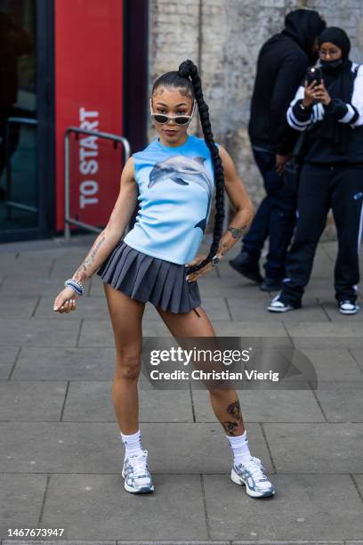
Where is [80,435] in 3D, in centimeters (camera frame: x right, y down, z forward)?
(-47, 76, 493)

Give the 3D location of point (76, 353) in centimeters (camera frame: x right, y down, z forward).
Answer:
(-61, 47, 620)

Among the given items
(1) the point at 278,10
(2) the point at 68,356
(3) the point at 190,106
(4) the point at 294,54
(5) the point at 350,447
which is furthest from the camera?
(1) the point at 278,10

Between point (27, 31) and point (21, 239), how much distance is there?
1.77 m

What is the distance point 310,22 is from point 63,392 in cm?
335

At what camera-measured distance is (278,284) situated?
769cm

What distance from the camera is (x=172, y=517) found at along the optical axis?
162 inches

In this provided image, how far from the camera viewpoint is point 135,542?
3.91 m

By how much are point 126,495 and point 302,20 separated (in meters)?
4.19

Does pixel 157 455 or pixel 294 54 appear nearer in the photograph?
pixel 157 455

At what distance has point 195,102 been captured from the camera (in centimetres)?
415

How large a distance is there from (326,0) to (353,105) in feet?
9.53

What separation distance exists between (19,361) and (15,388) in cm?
48

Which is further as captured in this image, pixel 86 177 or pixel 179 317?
pixel 86 177

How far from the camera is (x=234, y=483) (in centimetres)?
444

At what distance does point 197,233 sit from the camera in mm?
4148

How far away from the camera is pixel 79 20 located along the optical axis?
9.01 m

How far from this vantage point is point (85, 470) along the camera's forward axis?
15.0 ft

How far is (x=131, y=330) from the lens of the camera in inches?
166

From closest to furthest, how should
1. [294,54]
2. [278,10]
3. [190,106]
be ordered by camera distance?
1. [190,106]
2. [294,54]
3. [278,10]

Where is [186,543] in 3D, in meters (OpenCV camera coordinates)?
(0.02, 1.00, 3.91)

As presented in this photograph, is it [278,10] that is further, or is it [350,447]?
[278,10]

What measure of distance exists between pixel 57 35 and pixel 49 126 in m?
0.77
